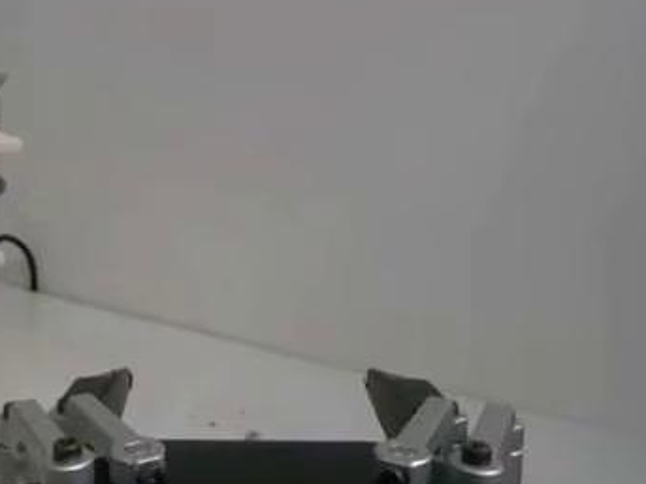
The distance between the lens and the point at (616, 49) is forty-nine centimetres.
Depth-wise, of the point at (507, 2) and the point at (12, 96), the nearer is the point at (507, 2).
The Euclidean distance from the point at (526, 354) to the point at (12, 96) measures fifty-three centimetres.
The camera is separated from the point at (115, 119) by fifty-seven centimetres.
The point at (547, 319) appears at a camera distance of fifty-three centimetres.
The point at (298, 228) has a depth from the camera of fifty-six centimetres.
